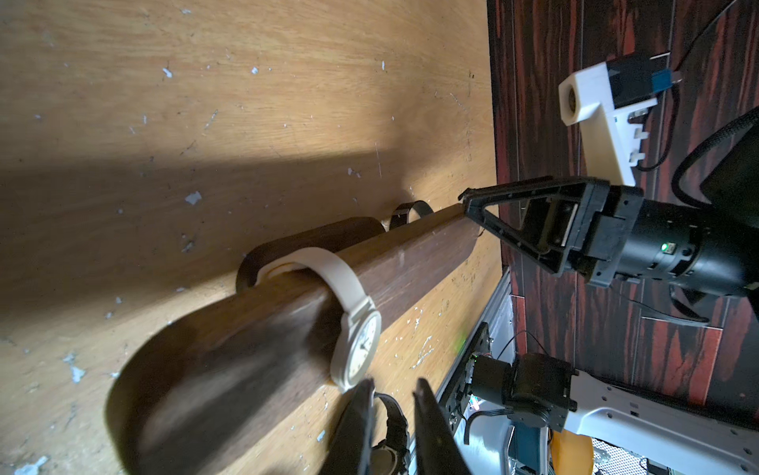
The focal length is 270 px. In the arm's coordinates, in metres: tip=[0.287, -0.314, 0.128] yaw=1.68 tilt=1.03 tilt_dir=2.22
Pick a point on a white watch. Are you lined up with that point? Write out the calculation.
White watch: at (356, 345)
Going straight down, the gripper lands at: (342, 372)
Gap right in the picture ≈ 0.001 m
Gap up in the picture ≈ 0.012 m
Picture right, in the arm's axes = (cos(yaw), sin(yaw)) = (cos(1.68), sin(1.68)) = (-0.109, 0.994)
Picture up, in the arm's axes = (-sin(yaw), cos(yaw)) = (-0.994, -0.109)
Move = gap right · picture right + gap up · picture up = 0.001 · (-0.109, 0.994) + 0.012 · (-0.994, -0.109) = (-0.012, 0.000) m
New position = tip + move = (0.287, -0.314) + (-0.012, 0.000) = (0.275, -0.314) m
Length of the move = √((-0.012)² + 0.000²) = 0.012 m
Lined up (within 0.02 m)? 0.012 < 0.02, so yes
